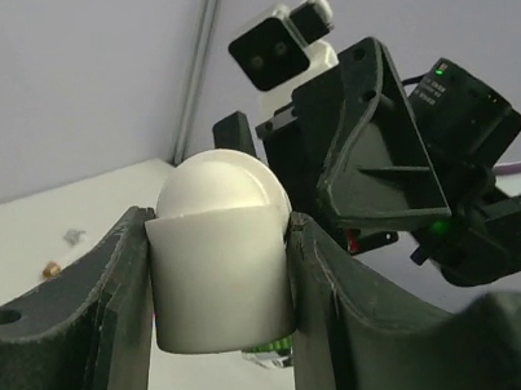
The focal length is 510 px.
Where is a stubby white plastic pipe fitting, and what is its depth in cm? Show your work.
Position in the image: (221, 289)
Edge pixels: (216, 150), (223, 351)
Apparent size = √((223 - 216)² + (351 - 150)²) = 201 px
Actual size ≈ 5.1 cm
Depth = focal length × actual size / apparent size = 510 × 5.1 / 201 = 12.9 cm
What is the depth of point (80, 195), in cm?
87.9
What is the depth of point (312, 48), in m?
0.312
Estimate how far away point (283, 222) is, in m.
0.131
